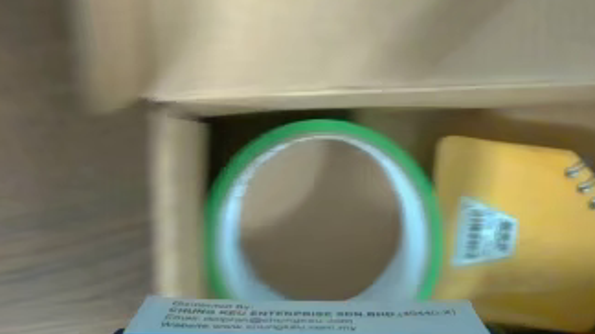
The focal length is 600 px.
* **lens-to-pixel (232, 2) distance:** 16.1cm
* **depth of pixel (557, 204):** 25.4cm
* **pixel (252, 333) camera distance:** 8.3cm
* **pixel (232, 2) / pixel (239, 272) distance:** 11.6cm
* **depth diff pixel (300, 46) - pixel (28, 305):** -11.0cm
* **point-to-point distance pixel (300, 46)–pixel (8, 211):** 17.9cm
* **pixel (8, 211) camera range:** 27.4cm
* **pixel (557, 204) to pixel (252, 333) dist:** 20.8cm
